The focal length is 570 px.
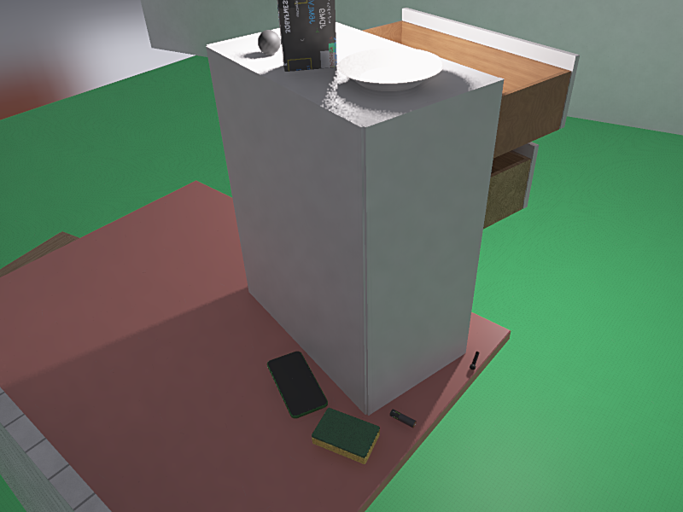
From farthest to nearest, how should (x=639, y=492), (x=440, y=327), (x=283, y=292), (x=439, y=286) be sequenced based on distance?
1. (x=639, y=492)
2. (x=283, y=292)
3. (x=440, y=327)
4. (x=439, y=286)

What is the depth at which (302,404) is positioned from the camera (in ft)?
3.583

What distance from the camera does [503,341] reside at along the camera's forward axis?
1.228 metres

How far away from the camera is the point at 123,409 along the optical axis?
1107 millimetres

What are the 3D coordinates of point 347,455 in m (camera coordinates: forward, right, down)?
(0.998, 0.011, 0.351)

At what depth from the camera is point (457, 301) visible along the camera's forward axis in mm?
1070

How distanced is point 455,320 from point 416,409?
0.186m

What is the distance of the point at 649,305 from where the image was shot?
8.531 feet

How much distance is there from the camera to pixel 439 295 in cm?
102.2

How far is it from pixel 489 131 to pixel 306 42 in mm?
316

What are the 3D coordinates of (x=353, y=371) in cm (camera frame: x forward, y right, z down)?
(104.2, 2.3, 21.3)

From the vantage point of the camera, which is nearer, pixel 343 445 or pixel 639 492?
pixel 343 445

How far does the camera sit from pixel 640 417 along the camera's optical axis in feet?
6.952

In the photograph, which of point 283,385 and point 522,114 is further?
point 283,385

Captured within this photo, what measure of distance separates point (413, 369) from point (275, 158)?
1.572ft

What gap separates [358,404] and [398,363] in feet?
0.394

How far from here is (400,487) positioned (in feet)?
6.325
